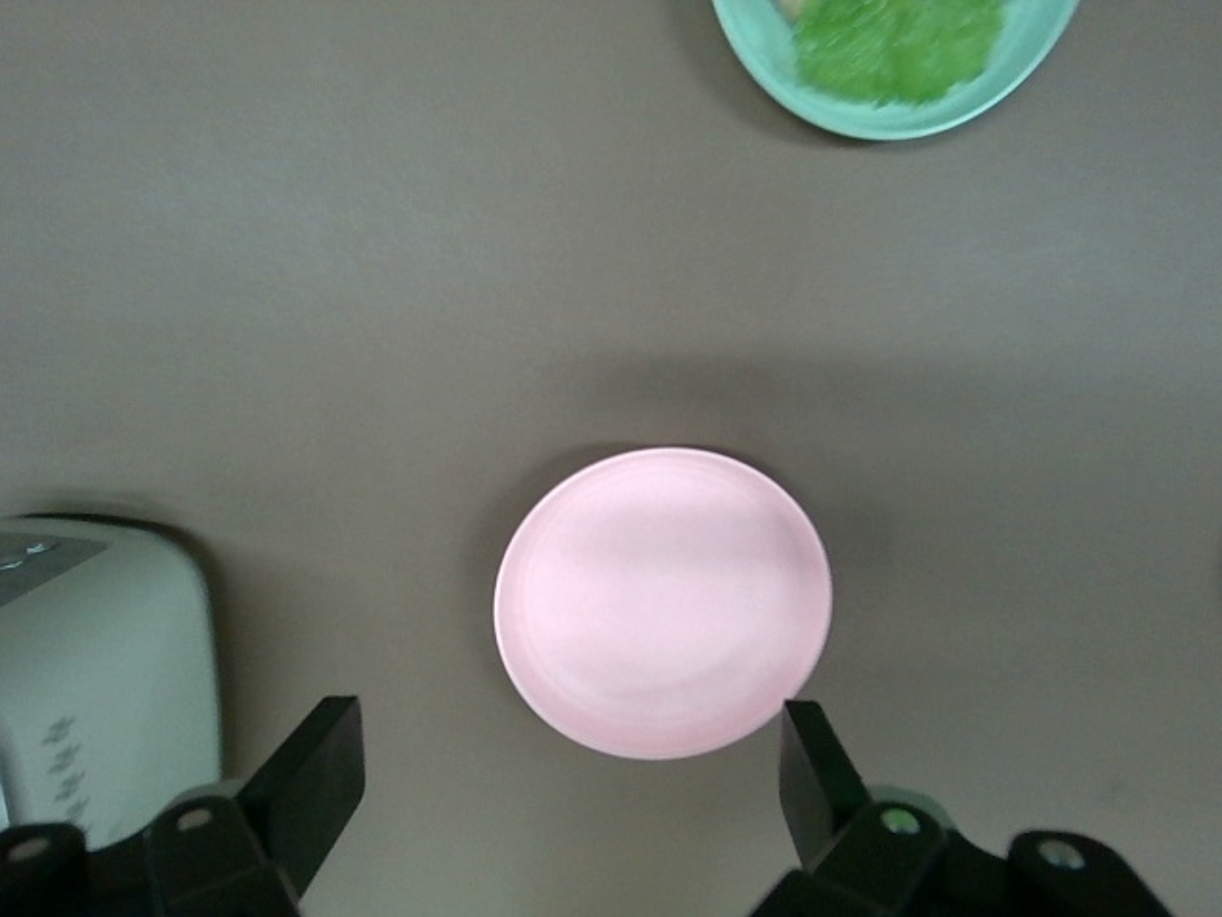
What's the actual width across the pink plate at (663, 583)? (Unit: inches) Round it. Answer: 8 inches
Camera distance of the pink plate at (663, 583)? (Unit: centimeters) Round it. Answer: 45 centimeters
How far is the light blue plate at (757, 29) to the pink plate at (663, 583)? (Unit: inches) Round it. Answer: 12 inches
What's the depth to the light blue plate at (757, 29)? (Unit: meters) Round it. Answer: 0.38 meters
